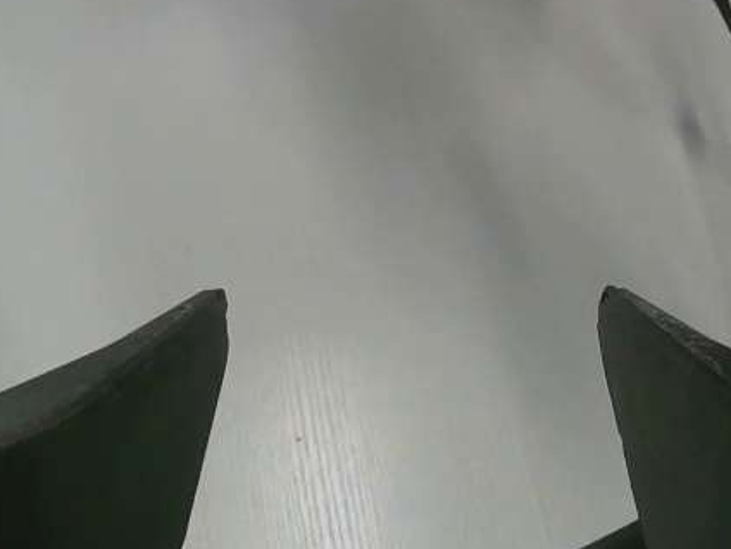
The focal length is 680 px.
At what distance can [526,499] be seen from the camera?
1.341ft

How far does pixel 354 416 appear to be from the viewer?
1.219ft

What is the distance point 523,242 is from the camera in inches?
17.59

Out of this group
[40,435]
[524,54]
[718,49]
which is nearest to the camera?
[40,435]

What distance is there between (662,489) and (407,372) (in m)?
0.28

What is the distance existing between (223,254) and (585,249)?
26.1 cm

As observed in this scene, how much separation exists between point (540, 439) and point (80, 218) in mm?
294

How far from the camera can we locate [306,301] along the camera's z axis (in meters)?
0.37

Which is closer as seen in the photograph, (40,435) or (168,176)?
(40,435)

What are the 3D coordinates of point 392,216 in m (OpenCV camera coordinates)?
(0.016, -0.036, 0.404)

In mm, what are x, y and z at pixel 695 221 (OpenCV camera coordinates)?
(277, -44, 537)

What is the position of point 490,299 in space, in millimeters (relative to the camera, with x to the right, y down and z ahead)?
(80, 15, 426)

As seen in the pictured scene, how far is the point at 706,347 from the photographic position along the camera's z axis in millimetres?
103

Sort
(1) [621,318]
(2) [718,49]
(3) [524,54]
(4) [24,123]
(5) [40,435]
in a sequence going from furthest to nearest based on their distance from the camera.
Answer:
1. (2) [718,49]
2. (3) [524,54]
3. (4) [24,123]
4. (1) [621,318]
5. (5) [40,435]

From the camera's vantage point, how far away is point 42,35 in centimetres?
33.0

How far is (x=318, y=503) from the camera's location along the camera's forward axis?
353 millimetres

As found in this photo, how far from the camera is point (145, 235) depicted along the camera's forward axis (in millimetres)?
339

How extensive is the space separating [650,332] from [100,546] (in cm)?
9.1

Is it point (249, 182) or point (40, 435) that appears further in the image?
point (249, 182)

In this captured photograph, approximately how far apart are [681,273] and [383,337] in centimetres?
27.6

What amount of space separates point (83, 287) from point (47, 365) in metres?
0.04

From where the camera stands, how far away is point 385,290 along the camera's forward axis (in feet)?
1.29

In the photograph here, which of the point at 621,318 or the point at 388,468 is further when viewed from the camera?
the point at 388,468
